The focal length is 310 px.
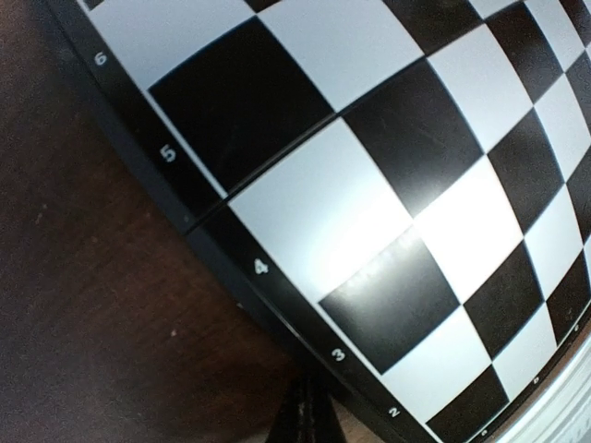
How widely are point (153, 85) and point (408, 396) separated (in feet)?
0.371

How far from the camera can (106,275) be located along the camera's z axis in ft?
0.258

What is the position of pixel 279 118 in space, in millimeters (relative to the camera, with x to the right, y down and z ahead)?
(-5, -25, 67)

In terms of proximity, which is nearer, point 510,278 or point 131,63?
point 131,63

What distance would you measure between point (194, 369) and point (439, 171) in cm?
9.3

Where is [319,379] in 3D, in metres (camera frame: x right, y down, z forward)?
(0.005, 0.043, 0.083)

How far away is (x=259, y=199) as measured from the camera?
0.070 m

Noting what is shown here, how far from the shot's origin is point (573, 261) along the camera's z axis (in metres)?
0.092

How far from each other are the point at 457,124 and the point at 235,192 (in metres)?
0.061

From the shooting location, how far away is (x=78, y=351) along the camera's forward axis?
0.079m

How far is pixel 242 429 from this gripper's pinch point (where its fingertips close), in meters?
0.029

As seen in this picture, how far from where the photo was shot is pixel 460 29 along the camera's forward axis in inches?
2.77

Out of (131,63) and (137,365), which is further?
(137,365)

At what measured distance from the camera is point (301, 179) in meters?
0.071

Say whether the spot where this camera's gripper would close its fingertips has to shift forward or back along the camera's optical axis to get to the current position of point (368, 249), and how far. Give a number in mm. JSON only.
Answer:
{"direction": "back", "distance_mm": 17}

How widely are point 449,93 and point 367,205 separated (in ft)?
0.130

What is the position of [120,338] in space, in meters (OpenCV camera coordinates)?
(-0.057, 0.034, 0.082)

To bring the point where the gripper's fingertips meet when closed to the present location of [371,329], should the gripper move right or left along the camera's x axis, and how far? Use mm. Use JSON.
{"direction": "right", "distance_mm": 17}

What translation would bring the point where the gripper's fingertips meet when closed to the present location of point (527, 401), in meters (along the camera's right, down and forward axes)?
(0.125, 0.043, 0.032)

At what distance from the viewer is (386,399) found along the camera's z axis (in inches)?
3.39

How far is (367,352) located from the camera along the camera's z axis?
0.267 ft

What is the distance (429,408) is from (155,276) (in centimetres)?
9.9

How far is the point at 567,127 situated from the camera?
84mm

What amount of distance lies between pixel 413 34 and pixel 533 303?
0.099m
